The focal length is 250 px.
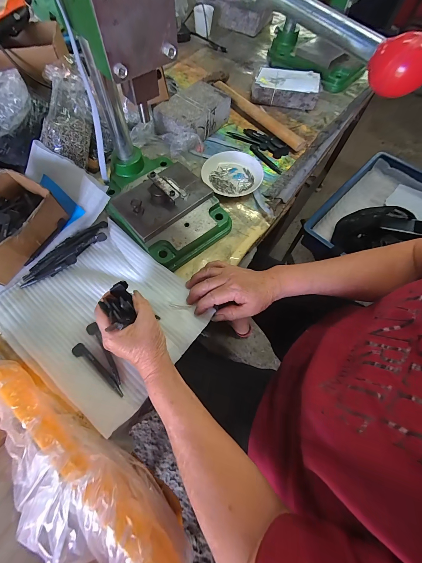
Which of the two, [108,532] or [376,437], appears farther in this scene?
[108,532]

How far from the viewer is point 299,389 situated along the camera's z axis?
36.6cm

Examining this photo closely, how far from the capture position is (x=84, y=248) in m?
0.42

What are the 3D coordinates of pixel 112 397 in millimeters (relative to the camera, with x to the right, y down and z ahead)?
(-131, 146, 338)

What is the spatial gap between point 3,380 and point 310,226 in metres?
0.67

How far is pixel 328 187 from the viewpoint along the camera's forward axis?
1169mm

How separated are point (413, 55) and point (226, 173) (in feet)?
1.20

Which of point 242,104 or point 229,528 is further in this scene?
point 242,104

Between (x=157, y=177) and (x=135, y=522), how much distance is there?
0.43 meters

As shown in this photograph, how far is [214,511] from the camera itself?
0.25 meters

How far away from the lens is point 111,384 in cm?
34.3

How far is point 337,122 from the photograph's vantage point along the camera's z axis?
0.56 metres

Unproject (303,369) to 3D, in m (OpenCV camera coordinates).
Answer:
(0.125, 0.117, 0.384)

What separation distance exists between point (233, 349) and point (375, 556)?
2.406 feet

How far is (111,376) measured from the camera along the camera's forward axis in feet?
1.13

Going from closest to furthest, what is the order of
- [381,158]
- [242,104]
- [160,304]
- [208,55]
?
[160,304], [242,104], [208,55], [381,158]

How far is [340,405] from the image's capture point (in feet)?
0.84

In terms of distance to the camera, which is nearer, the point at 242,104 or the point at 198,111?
the point at 198,111

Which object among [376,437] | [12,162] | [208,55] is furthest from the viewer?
[208,55]

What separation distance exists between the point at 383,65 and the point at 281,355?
42.8 cm

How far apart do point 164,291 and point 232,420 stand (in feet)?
0.69

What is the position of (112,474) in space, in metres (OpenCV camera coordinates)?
(-0.114, 0.214, 0.303)

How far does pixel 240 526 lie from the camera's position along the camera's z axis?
9.65 inches
